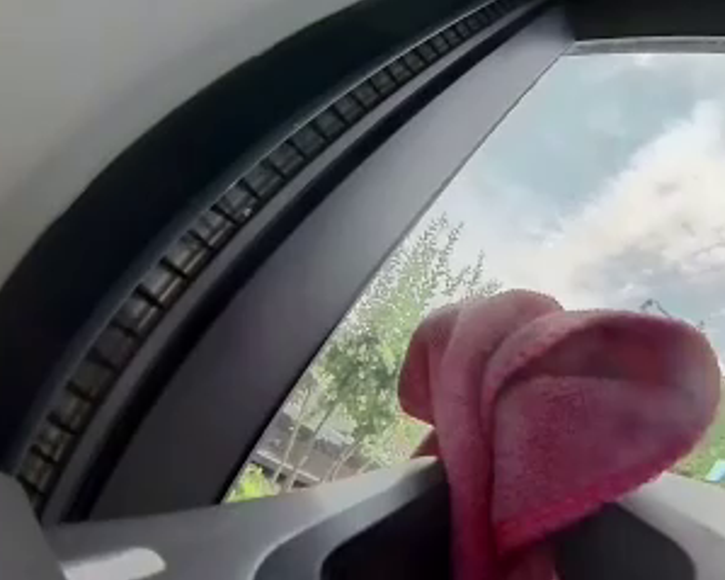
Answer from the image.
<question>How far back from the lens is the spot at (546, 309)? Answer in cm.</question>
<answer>Maybe 8.9 centimetres.</answer>
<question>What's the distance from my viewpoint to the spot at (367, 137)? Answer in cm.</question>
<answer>About 18.9 centimetres from the camera.</answer>
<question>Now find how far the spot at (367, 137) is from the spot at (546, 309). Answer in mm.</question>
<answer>Close to 140 millimetres.</answer>
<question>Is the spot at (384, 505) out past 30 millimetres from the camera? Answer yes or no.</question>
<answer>yes</answer>
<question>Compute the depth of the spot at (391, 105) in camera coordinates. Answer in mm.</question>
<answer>Roughly 195 millimetres.</answer>
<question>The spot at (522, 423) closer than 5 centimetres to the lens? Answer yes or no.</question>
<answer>no</answer>
